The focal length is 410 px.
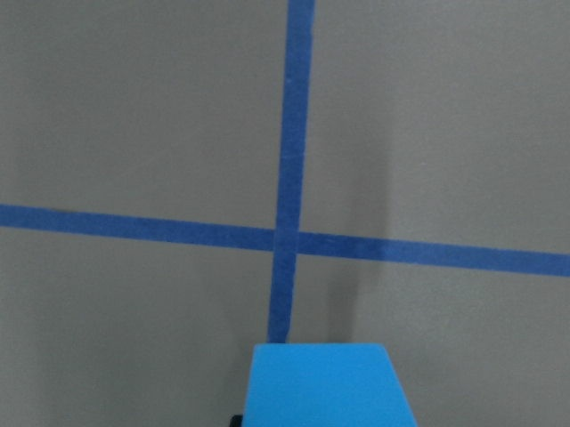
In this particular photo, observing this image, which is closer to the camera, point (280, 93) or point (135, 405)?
point (280, 93)

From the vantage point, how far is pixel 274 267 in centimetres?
17.8

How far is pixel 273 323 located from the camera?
18.4cm

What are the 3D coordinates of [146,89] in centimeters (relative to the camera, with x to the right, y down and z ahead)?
(-5.5, -4.9, 16.3)

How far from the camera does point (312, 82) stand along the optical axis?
16.0 centimetres

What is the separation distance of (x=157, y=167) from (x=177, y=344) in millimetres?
81

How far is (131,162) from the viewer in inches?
6.67

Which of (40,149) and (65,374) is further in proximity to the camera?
(65,374)

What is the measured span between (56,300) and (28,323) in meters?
0.02

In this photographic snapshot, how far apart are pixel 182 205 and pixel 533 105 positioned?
0.15 meters

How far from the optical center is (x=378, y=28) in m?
0.15

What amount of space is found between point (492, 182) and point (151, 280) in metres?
0.15

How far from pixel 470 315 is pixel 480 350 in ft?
0.06

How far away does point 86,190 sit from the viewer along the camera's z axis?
17.3 centimetres

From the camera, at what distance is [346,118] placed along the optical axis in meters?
0.16

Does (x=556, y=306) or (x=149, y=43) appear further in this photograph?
(x=556, y=306)

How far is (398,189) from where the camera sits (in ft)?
0.55

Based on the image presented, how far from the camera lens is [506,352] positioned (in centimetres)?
18.5

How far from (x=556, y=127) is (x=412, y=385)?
0.415 feet

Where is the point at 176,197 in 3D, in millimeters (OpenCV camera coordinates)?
(-45, -6, 172)

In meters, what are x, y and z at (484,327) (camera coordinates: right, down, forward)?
(0.088, 0.052, 0.182)
